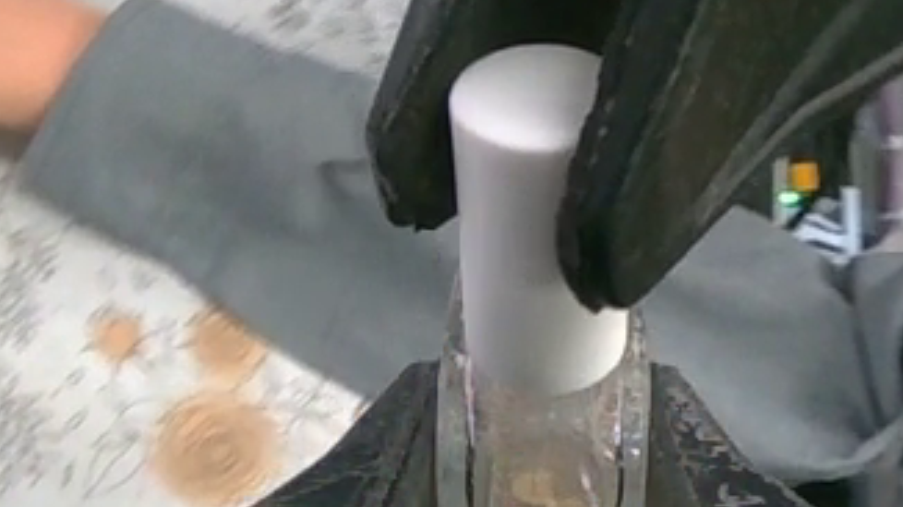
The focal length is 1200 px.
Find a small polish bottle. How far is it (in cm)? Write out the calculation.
Position in the image: (541, 367)
Edge pixels: (447, 349), (641, 349)
Size in the image = 641 - 447 = 194 px
Physical size ≈ 1.9 cm
Distance = focal length × physical size / size in the image = 1200 × 1.9 / 194 = 11.8 cm
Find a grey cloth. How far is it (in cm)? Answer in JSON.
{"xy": [901, 361], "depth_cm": 42.9}
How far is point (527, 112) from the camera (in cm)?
9.8
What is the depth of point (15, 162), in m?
0.434
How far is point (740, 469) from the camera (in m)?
0.106
